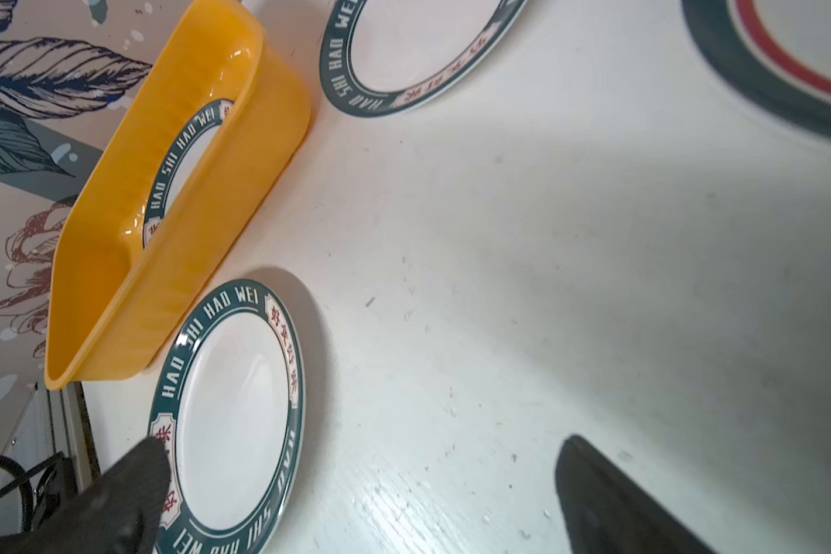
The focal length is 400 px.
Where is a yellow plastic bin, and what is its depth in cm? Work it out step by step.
Pixel: (125, 288)
Opposite edges: (60, 388), (265, 38)
Apparent span = sqrt((265 - 60)^2 + (388 - 38)^2) = 406 px
True span: about 31.3 cm
Distance from the camera = focal length * true span / apparent span = 400 * 31.3 / 406 = 30.8 cm
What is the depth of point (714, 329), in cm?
13.9
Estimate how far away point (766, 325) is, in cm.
13.1
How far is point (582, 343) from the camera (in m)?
0.16
